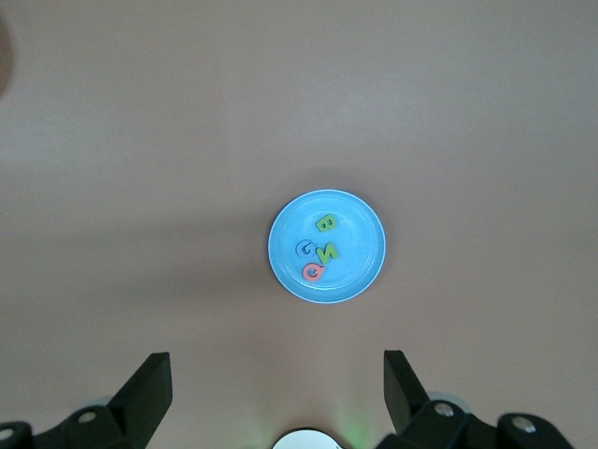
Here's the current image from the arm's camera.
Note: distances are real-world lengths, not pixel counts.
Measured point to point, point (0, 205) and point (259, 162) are 17.8 inches apart.
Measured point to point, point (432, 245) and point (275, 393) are 15.7 inches apart.
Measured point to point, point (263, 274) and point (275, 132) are 9.6 inches apart.
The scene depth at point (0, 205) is 24.2 inches.
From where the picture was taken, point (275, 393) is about 26.8 inches away.
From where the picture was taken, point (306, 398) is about 26.9 inches away.
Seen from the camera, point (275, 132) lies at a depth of 23.4 inches.
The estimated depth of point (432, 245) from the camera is 24.8 inches.
